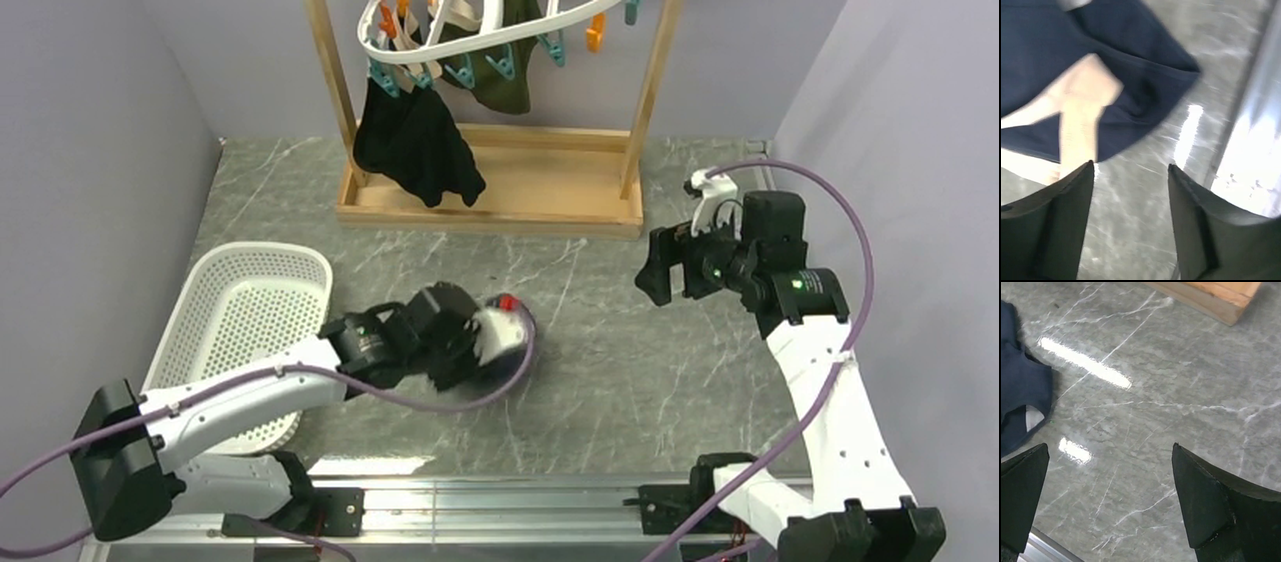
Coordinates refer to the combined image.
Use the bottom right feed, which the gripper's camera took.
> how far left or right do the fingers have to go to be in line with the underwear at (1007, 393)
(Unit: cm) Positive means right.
-18.4
